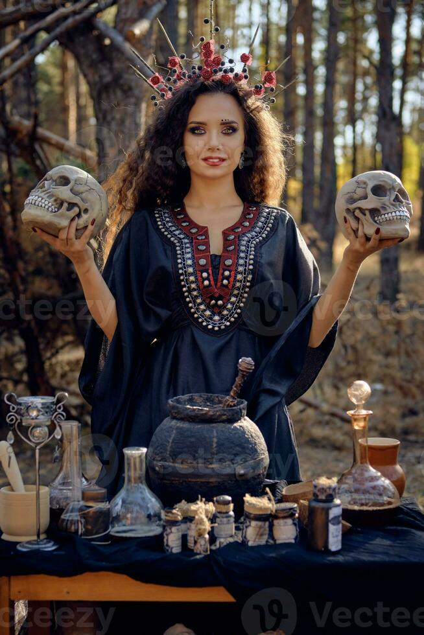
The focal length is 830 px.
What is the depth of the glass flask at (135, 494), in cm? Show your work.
Opposite edges: (136, 446), (136, 537)
True span ≈ 25.0 cm
Span in pixels = 537 - 446 = 91 px
Distance from the camera = focal length * true span / span in pixels = 830 * 25.0 / 91 = 228.0 cm
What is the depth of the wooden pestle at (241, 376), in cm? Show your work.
Opposite edges: (249, 357), (230, 406)
True span ≈ 15.9 cm
Span in pixels = sqrt((249 - 230)^2 + (406 - 357)^2) = 53 px
Distance from the camera = focal length * true span / span in pixels = 830 * 15.9 / 53 = 249.0 cm
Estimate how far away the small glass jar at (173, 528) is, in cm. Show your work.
Opposite edges: (172, 508), (173, 553)
True span ≈ 11.9 cm
Span in pixels = sqrt((173 - 172)^2 + (553 - 508)^2) = 45 px
Distance from the camera = focal length * true span / span in pixels = 830 * 11.9 / 45 = 219.5 cm
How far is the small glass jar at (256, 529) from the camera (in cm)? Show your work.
Opposite edges: (256, 513), (256, 546)
True span ≈ 8.8 cm
Span in pixels = 546 - 513 = 33 px
Distance from the camera = focal length * true span / span in pixels = 830 * 8.8 / 33 = 221.3 cm
